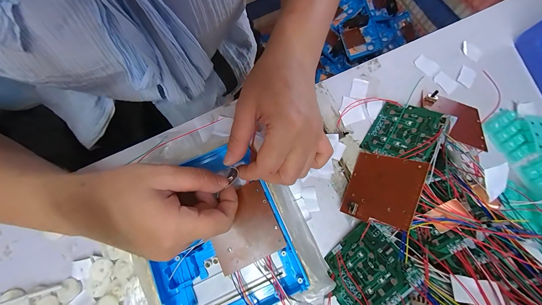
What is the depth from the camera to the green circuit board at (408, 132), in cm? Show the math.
Edge pixels: (367, 132), (436, 143)
Actual size parallel to the image plane ~ 8.1 cm
Size in the image = sqrt((436 - 367)**2 + (143 - 132)**2) = 70 px
Focal length ~ 230 px
Depth = focal length * actual size / size in the image = 230 * 8.1 / 70 = 26.6 cm
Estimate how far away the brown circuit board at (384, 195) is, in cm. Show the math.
Edge pixels: (389, 156), (367, 221)
Actual size parallel to the image plane ~ 7.2 cm
Size in the image = sqrt((389 - 367)**2 + (221 - 156)**2) = 69 px
Depth = focal length * actual size / size in the image = 230 * 7.2 / 69 = 24.0 cm
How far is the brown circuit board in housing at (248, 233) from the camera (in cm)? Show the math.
Edge pixels: (238, 188), (270, 254)
Actual size parallel to the image plane ~ 7.5 cm
Size in the image = sqrt((270 - 238)**2 + (254 - 188)**2) = 73 px
Depth = focal length * actual size / size in the image = 230 * 7.5 / 73 = 23.6 cm
